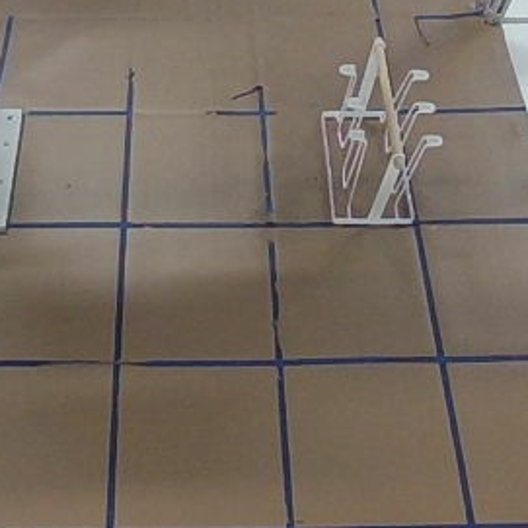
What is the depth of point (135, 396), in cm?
103.9
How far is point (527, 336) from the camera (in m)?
1.078
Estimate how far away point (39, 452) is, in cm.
100.0
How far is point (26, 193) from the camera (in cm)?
121.5
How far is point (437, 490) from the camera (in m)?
0.968
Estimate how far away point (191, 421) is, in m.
1.021
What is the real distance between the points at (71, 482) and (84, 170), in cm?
52.5
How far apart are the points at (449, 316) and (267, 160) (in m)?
0.396
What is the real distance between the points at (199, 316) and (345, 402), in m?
0.249
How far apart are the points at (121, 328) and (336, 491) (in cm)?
38.6
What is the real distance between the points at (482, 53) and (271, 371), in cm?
76.4
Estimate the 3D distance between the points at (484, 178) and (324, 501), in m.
0.618
